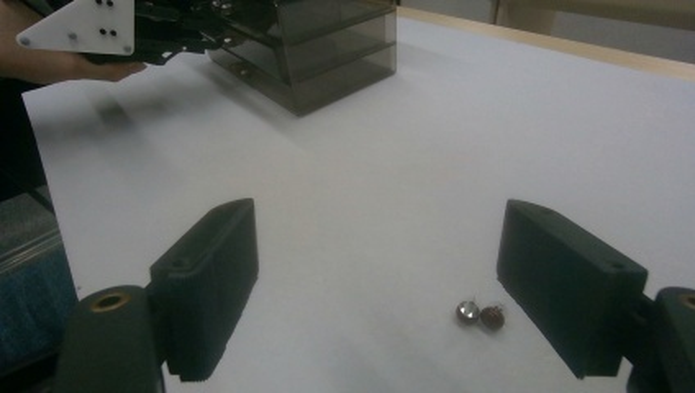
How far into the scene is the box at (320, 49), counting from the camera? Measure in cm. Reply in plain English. From the viewpoint of this photo, the box at (320, 49) is 32.7 centimeters away.
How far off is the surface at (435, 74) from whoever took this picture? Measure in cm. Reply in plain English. The depth at the surface at (435, 74) is 39.1 centimeters.
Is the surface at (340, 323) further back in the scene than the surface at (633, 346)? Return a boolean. True
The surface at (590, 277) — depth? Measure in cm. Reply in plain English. The surface at (590, 277) is at a depth of 6.9 centimeters.
